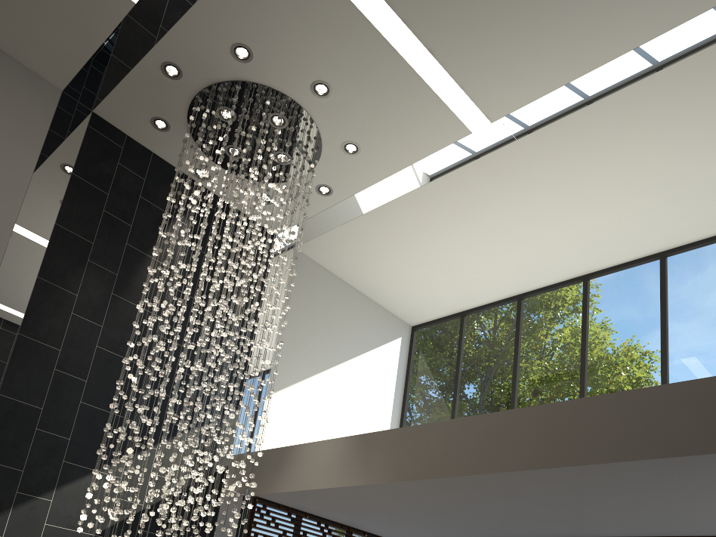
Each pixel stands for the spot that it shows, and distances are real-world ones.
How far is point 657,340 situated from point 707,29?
297 centimetres

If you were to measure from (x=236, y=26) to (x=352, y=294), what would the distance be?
3867mm

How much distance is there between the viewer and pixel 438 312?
9.15 metres

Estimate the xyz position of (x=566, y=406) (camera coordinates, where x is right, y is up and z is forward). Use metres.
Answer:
(1.49, -0.97, 4.57)

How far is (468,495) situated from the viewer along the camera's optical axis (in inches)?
210

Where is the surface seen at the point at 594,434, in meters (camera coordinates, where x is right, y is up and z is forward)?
(1.61, -1.11, 4.31)

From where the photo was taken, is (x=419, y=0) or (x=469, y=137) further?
(x=469, y=137)

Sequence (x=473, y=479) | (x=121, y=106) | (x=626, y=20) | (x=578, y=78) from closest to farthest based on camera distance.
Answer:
(x=473, y=479) < (x=626, y=20) < (x=578, y=78) < (x=121, y=106)

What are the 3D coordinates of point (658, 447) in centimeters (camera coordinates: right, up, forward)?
(189, -110, 398)

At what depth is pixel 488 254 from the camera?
7877 mm

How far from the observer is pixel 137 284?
6.53 metres

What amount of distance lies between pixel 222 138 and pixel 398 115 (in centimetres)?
159

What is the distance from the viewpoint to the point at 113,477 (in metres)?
4.93

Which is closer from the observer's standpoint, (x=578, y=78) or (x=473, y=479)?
(x=473, y=479)

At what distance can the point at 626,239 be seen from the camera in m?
7.31

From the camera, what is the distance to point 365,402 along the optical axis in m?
8.43

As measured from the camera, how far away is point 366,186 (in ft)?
23.6

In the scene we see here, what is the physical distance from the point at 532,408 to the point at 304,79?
3422mm

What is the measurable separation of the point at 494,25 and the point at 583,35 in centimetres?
66

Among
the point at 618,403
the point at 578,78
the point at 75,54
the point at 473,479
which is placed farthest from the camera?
the point at 75,54

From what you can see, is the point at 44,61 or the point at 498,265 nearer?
the point at 44,61

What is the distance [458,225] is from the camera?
7501mm

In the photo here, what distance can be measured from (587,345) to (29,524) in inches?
235
